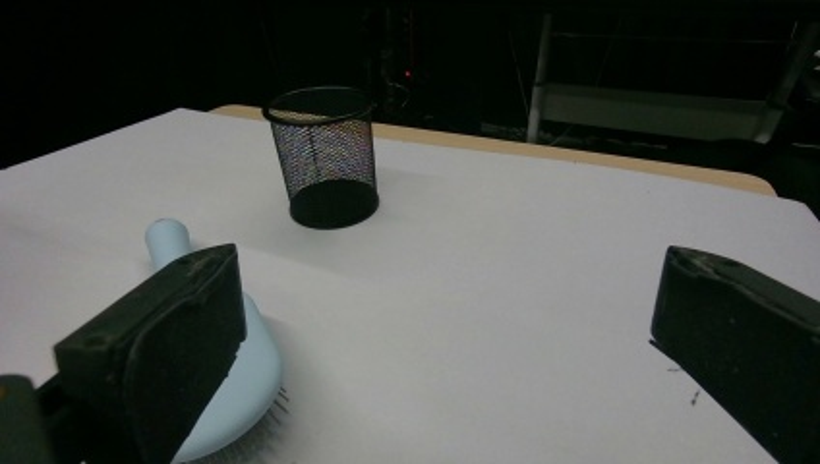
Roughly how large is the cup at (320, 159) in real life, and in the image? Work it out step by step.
True span: about 12.7 cm
Endpoints: (316, 87), (325, 228)
Span in pixels = sqrt((325 - 316)^2 + (228 - 87)^2) = 141 px
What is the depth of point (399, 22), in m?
2.01
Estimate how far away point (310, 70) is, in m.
1.57
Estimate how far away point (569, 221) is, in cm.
36.0
